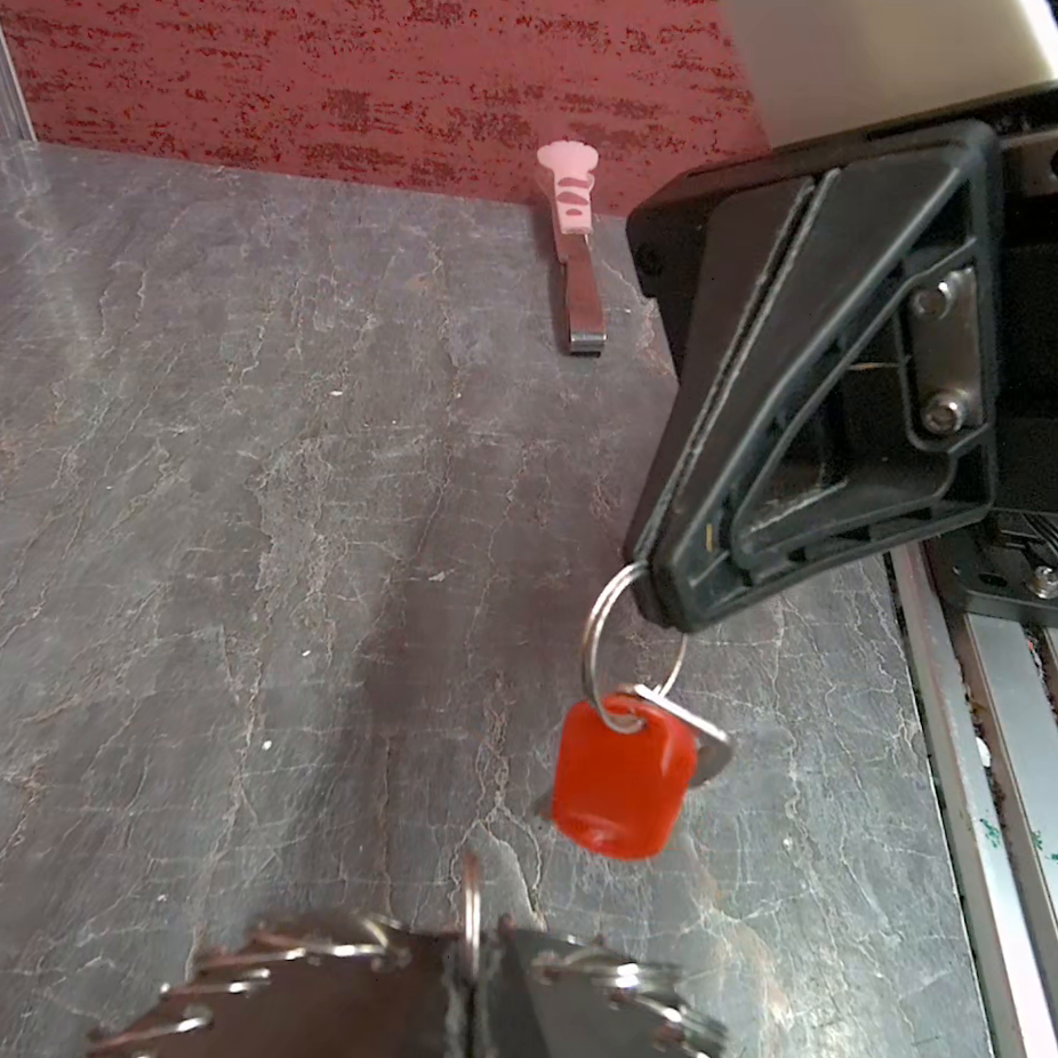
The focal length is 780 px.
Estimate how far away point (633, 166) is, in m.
0.622
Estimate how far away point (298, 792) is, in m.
0.251
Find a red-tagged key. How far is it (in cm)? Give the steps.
Location: (620, 771)
Endpoints: (592, 851), (646, 701)
Size in the image = √((646 - 592)² + (851 - 701)²) = 159 px
Actual size ≈ 2.6 cm
Depth = focal length · actual size / size in the image = 780 · 2.6 / 159 = 12.8 cm
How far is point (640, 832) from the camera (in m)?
0.122
